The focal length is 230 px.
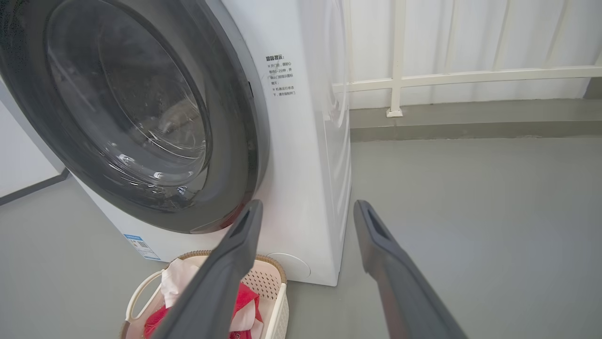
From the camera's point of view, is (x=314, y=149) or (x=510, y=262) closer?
(x=314, y=149)

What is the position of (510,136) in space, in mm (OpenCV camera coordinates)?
(860, -140, 908)

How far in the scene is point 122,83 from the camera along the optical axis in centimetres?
38.1

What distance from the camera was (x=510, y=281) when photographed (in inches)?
18.05

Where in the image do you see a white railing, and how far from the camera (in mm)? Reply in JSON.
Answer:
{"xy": [471, 76], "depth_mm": 902}

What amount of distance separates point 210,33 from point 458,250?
65.5 cm

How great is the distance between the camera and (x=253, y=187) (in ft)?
1.042

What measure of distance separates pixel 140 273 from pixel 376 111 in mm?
1138

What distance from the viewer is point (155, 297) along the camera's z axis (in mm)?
449

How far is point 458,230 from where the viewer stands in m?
0.589

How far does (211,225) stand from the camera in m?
0.391

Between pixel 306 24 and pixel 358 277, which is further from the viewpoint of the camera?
pixel 358 277

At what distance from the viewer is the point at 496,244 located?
0.535 metres

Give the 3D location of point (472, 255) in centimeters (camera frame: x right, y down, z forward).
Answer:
(40.3, 19.9, 52.3)

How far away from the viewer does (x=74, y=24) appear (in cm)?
30.5

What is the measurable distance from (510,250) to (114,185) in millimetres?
859

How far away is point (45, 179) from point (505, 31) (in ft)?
7.720

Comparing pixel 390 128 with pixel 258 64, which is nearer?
pixel 258 64
